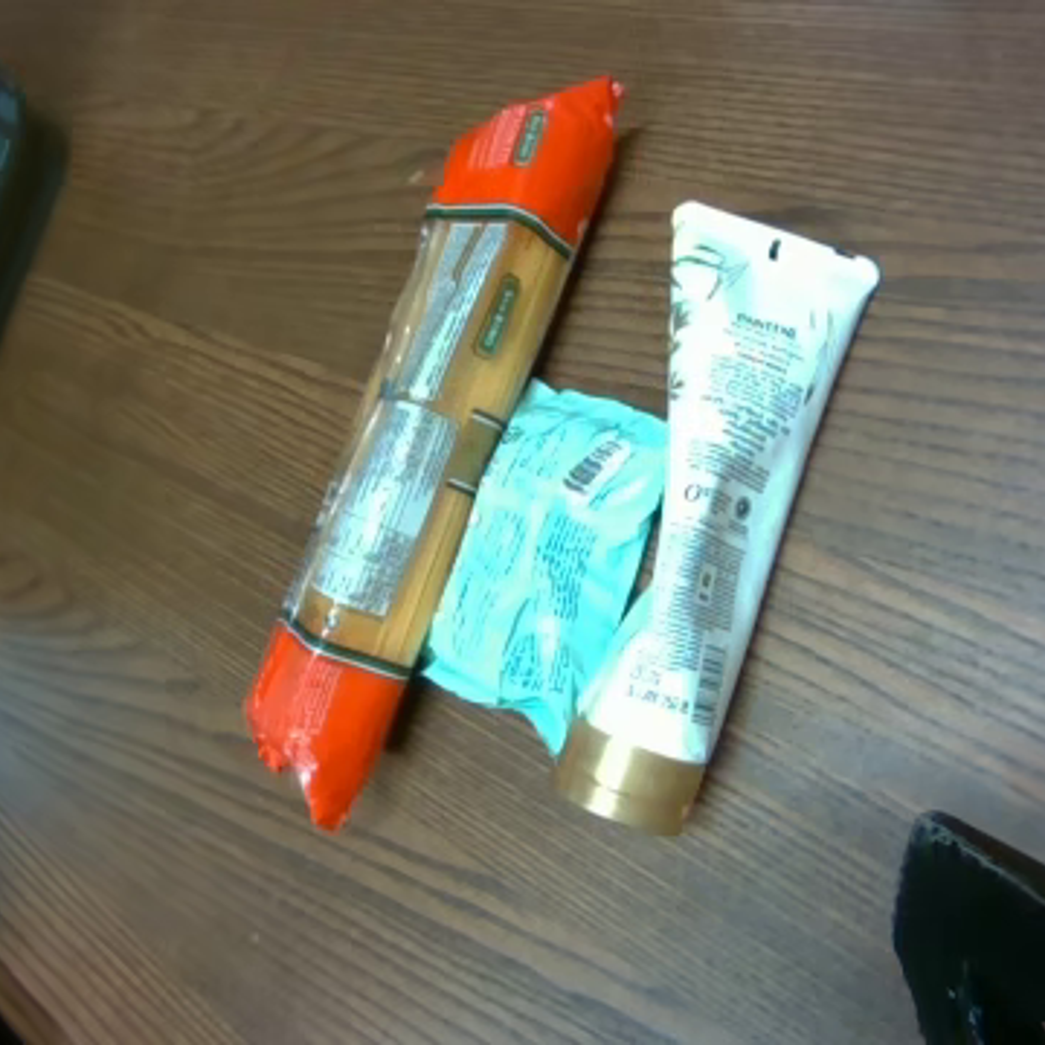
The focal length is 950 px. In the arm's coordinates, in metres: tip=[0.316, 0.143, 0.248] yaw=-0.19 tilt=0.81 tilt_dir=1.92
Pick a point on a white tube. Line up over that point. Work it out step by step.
White tube: pixel (770, 294)
Spot straight below the gripper: (802, 783)
Error right in the picture ≈ 0.009 m, after correcting for the viewing angle (in raw pixels, the point is left of the landing spot)
Error up in the picture ≈ 0.160 m
Picture right, in the arm's axes = (cos(yaw), sin(yaw)) = (cos(-0.19), sin(-0.19)) = (0.982, -0.189)
Picture up, in the arm's axes = (-sin(yaw), cos(yaw)) = (0.189, 0.982)
Move = error right × picture right + error up × picture up = 0.009 × (0.982, -0.189) + 0.160 × (0.189, 0.982) = (0.039, 0.155) m
Goal = tip + move = (0.316, 0.143) + (0.039, 0.155) = (0.355, 0.298) m
Distance to move = √(0.039² + 0.155²) = 0.160 m
Already lined up (within 0.02 m)? 0.160 ≥ 0.02, so no
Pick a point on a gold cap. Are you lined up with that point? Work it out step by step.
Gold cap: pixel (622, 782)
Spot straight below the gripper: (802, 783)
Error right in the picture ≈ -0.048 m
Error up in the picture ≈ 0.001 m
Picture right, in the arm's axes = (cos(yaw), sin(yaw)) = (cos(-0.19), sin(-0.19)) = (0.982, -0.189)
Picture up, in the arm's axes = (-sin(yaw), cos(yaw)) = (0.189, 0.982)
Move = error right × picture right + error up × picture up = -0.048 × (0.982, -0.189) + 0.001 × (0.189, 0.982) = (-0.047, 0.010) m
Goal = tip + move = (0.316, 0.143) + (-0.047, 0.010) = (0.269, 0.153) m
Distance to move = √((-0.047)² + 0.010²) = 0.048 m
Lined up (within 0.02 m)? 0.048 ≥ 0.02, so no
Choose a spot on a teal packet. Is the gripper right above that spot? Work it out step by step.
Teal packet: pixel (570, 492)
Spot straight below the gripper: (802, 783)
Error right in the picture ≈ -0.069 m
Error up in the picture ≈ 0.104 m
Picture right, in the arm's axes = (cos(yaw), sin(yaw)) = (cos(-0.19), sin(-0.19)) = (0.982, -0.189)
Picture up, in the arm's axes = (-sin(yaw), cos(yaw)) = (0.189, 0.982)
Move = error right × picture right + error up × picture up = -0.069 × (0.982, -0.189) + 0.104 × (0.189, 0.982) = (-0.048, 0.115) m
Goal = tip + move = (0.316, 0.143) + (-0.048, 0.115) = (0.268, 0.258) m
Distance to move = √((-0.048)² + 0.115²) = 0.125 m
Lined up (within 0.02 m)? 0.125 ≥ 0.02, so no
